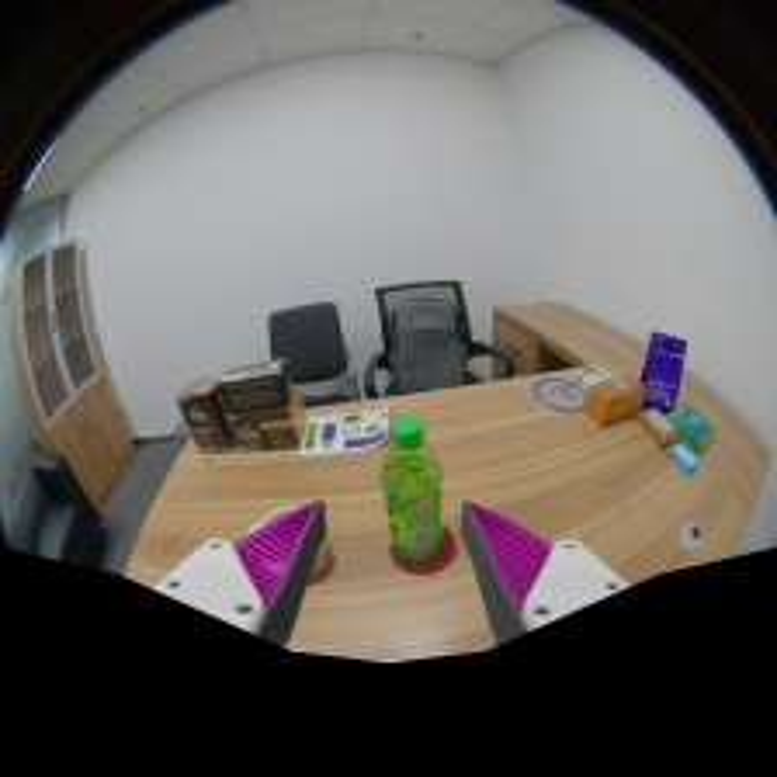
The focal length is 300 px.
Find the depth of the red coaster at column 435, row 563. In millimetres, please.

Close to 332 millimetres.

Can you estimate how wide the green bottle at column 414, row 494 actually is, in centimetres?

I'd put it at 5.4 centimetres.

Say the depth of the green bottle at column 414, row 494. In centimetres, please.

It's about 27.5 centimetres away.

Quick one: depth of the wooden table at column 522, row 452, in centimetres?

50.1 centimetres.

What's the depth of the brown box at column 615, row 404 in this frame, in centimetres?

Looks like 48.9 centimetres.

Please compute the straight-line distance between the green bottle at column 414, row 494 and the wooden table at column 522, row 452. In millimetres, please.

That's roughly 311 millimetres.

